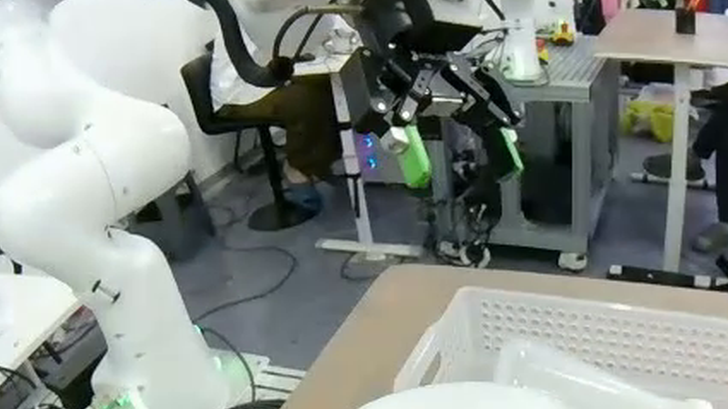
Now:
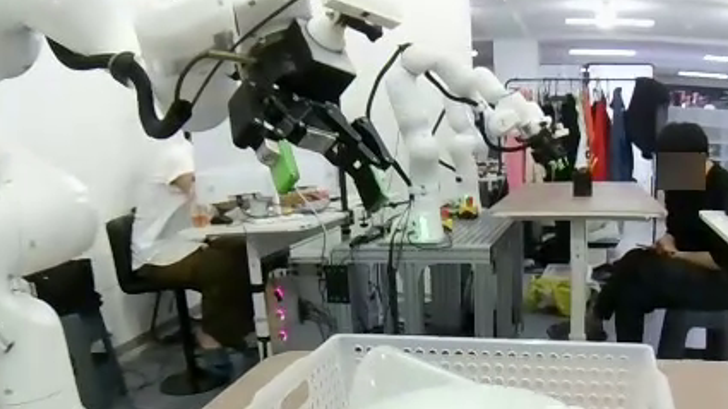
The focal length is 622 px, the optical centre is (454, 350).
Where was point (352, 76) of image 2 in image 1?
[478, 26]
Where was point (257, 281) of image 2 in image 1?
[344, 119]
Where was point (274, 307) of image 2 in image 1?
[364, 143]
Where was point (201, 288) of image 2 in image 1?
[285, 125]
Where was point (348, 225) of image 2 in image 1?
hidden
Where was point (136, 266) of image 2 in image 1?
[216, 106]
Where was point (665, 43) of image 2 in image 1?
out of view
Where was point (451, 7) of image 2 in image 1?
out of view
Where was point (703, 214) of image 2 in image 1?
out of view
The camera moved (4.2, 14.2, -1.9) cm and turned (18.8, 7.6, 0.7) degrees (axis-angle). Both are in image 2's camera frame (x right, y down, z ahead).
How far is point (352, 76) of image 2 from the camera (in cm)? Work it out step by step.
Match in image 1: (478, 26)
Lens distortion: too large to triangulate
Depth by eye ~ 48.7 cm
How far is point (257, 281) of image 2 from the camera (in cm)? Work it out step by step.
Match in image 1: (344, 119)
Lens distortion: too large to triangulate
Depth by eye ~ 218.8 cm
